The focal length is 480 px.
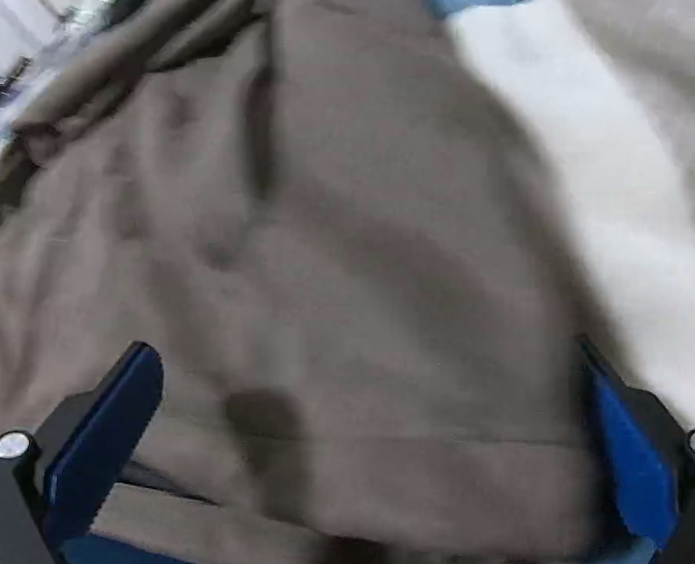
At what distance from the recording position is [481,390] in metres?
0.103

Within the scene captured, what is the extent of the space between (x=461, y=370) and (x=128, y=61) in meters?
0.412

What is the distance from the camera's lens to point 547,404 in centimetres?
9.5

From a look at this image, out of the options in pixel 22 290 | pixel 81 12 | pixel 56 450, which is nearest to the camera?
pixel 56 450

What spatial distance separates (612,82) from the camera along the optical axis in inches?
4.61

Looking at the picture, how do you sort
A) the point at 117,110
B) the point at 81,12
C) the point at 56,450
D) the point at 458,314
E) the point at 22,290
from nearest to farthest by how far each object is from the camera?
1. the point at 56,450
2. the point at 458,314
3. the point at 22,290
4. the point at 117,110
5. the point at 81,12

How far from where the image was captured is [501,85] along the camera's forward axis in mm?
143

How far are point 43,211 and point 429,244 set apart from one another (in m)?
0.379

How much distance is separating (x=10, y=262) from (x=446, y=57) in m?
0.372

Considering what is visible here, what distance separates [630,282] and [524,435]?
4.3 cm

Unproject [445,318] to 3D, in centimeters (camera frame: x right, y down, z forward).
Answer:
(2.3, 0.9, 11.4)

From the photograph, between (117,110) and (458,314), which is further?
(117,110)

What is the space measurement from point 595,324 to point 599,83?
73 mm

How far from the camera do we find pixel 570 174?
4.61 inches

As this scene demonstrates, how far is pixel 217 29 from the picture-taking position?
32.8 cm

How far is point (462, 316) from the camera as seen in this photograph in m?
0.112

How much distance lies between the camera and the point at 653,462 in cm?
6.6

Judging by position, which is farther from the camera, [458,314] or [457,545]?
[458,314]

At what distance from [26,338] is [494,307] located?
0.924 feet

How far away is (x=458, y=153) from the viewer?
0.433 ft

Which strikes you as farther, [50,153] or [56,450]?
[50,153]

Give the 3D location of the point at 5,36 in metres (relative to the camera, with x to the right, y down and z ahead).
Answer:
(-1.772, -1.154, 1.723)

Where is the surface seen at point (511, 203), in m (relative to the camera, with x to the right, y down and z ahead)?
(0.043, -0.020, 0.120)
